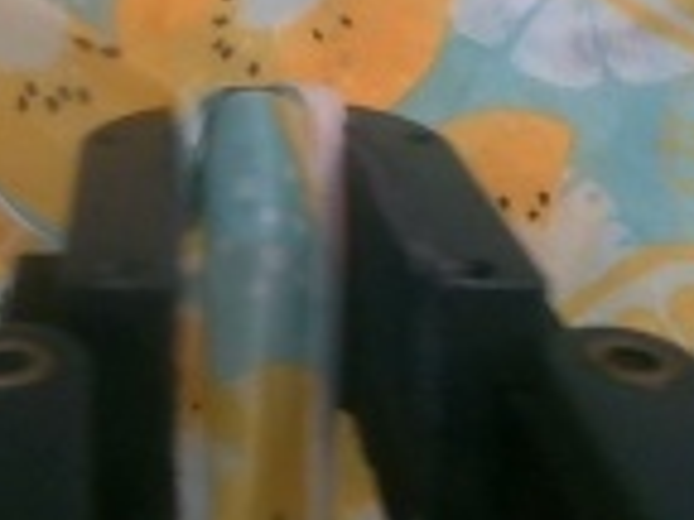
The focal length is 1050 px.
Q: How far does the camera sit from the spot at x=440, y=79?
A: 5.7 inches
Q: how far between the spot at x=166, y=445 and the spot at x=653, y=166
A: 3.4 inches
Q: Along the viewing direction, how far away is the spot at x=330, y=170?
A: 4.0 inches
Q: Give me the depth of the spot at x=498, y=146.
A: 5.5 inches
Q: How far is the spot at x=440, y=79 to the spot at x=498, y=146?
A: 0.5 inches
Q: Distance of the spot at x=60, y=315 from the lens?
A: 3.0 inches
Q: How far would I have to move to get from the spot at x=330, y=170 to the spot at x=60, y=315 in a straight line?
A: 1.4 inches
